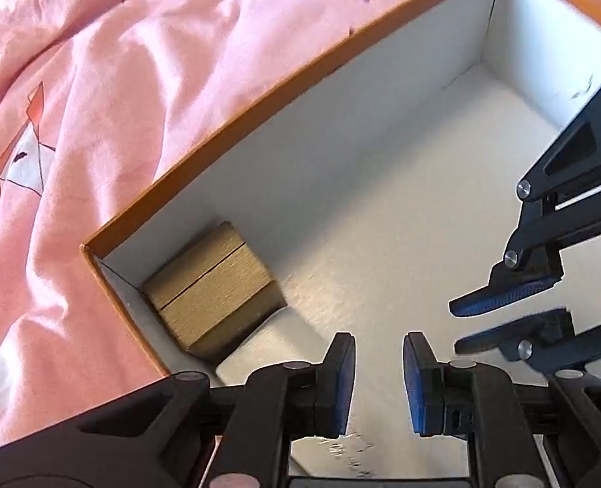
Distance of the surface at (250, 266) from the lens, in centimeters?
24.6
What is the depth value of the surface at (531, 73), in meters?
0.307
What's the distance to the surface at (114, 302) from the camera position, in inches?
7.4
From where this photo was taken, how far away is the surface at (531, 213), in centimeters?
14.6
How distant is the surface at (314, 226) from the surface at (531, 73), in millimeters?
192
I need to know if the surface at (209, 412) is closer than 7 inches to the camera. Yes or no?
yes
